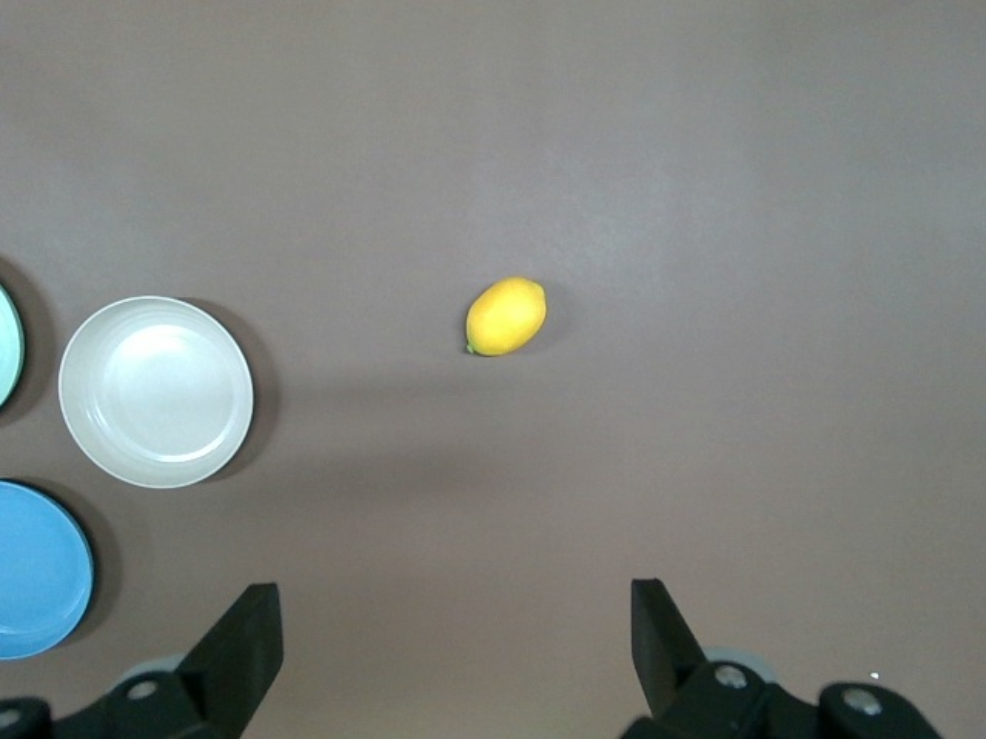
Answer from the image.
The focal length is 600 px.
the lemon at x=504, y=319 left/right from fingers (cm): right by 2.2
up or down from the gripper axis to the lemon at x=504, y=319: up
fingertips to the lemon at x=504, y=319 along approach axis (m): 0.400
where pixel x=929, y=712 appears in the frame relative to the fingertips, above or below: below
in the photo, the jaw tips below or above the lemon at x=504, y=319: below
